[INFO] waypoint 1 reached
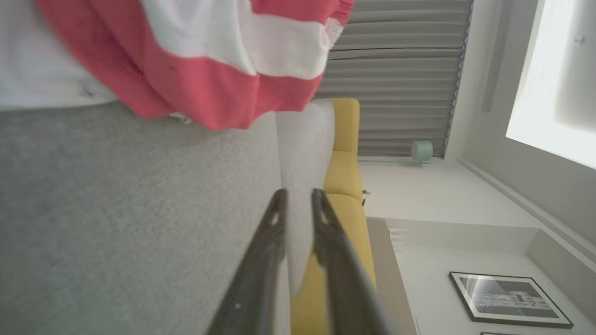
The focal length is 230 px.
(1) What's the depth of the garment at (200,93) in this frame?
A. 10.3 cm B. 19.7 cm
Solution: A
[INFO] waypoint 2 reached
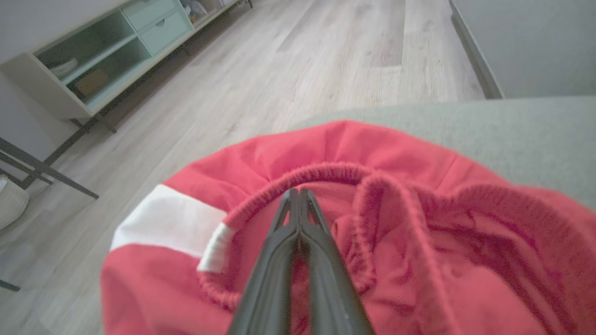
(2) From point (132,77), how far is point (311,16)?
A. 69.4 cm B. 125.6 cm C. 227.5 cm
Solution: B
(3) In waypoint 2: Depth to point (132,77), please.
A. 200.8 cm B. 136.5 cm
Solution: B
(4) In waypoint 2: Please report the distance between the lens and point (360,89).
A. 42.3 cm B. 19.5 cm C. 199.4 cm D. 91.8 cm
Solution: D
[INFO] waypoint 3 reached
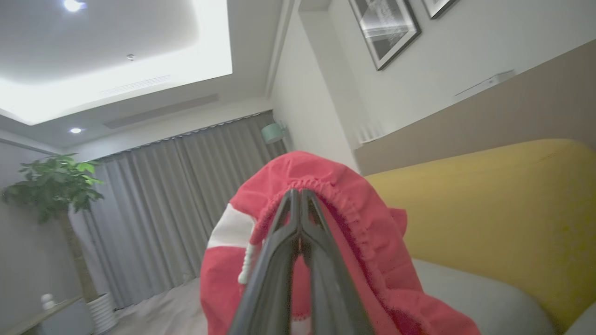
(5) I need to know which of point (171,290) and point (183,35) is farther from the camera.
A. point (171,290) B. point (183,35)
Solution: A
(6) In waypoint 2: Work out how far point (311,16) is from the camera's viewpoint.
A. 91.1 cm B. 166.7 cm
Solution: B
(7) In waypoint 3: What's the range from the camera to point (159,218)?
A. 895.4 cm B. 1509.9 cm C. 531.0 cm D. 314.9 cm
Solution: D
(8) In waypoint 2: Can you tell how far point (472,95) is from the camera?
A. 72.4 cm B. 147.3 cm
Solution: A
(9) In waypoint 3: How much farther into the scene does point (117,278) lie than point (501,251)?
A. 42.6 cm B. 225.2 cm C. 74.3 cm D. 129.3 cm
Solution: B
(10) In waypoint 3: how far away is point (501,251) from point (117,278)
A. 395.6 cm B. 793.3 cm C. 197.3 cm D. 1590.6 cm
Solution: A
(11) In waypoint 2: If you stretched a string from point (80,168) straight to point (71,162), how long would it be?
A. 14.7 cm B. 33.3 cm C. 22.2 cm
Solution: A
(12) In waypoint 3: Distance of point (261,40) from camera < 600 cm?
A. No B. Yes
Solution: B
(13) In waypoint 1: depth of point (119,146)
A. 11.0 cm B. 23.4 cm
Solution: A
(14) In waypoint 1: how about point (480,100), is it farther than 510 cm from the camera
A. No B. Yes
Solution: A
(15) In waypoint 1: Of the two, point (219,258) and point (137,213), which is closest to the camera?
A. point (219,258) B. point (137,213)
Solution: B
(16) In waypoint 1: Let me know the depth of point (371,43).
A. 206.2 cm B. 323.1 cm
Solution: B
